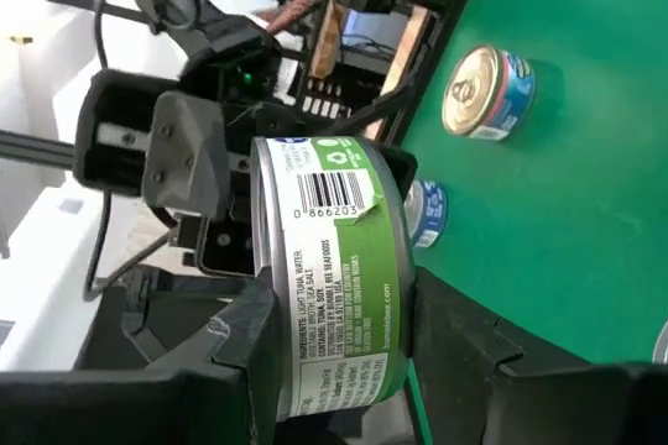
| the silver-lidded can at 330,236 measured length | 71 millimeters |
| straight-line distance the blue-sided can at 490,92 to the silver-lidded can at 330,236 | 316 millimeters |
| the silver-lidded can at 330,236 real width | 33 millimeters |
